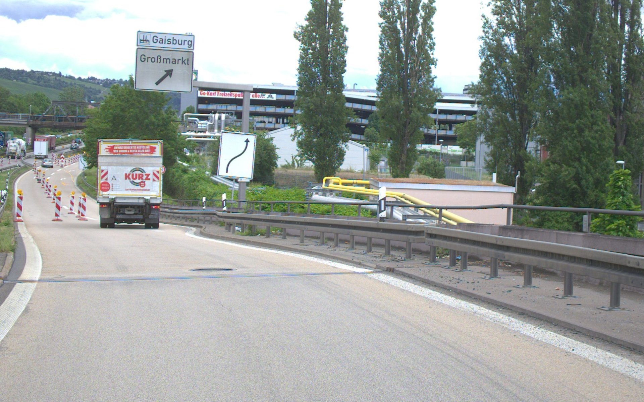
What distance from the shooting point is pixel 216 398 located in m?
8.06

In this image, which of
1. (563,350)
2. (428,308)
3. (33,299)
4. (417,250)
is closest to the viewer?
(563,350)

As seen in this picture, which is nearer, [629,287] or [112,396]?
[112,396]

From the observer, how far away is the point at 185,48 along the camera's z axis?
54780 mm

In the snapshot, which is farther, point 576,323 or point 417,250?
point 417,250

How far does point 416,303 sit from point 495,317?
164 centimetres

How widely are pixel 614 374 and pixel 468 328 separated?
9.62 ft

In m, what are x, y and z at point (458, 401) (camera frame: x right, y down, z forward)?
(0.95, 1.40, 7.89)

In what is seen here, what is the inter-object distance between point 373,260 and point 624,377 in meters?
12.5

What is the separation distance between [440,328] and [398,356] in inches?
77.4

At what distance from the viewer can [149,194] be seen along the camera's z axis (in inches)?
1774

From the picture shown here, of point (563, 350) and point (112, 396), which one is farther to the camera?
point (563, 350)

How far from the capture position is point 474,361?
31.2 feet

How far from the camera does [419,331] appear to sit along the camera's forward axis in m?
11.5

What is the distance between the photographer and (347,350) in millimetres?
10248

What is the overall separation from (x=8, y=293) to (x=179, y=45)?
132 feet

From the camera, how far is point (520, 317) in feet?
41.0

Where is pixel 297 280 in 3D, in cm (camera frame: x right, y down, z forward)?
(-34, 125, 1725)

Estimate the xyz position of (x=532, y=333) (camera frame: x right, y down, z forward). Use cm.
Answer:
(208, 133, 1125)

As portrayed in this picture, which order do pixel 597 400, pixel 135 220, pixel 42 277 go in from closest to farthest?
pixel 597 400 → pixel 42 277 → pixel 135 220

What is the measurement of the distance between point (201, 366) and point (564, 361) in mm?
2993

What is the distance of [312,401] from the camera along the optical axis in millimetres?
7943

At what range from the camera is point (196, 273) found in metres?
18.6
